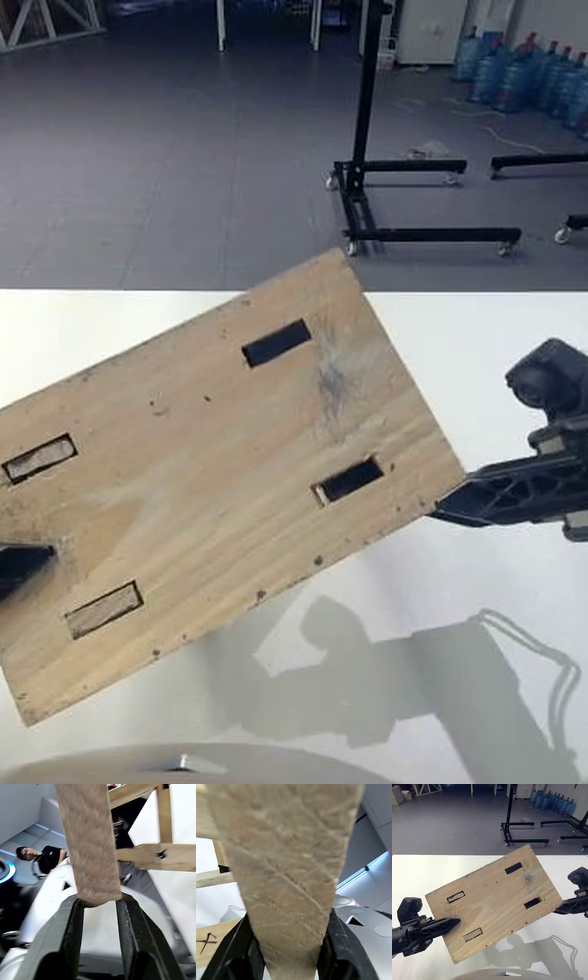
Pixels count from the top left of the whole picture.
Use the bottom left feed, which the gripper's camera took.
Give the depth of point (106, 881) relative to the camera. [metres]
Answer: 0.079m from the camera.
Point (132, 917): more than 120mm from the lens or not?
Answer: nope
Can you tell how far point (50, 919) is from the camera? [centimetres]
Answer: Maybe 6.3cm.
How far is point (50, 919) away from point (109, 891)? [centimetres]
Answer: It comes to 3.8cm.
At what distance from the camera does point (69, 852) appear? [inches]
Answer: 3.1in or so.
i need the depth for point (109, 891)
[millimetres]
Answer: Its depth is about 79mm.
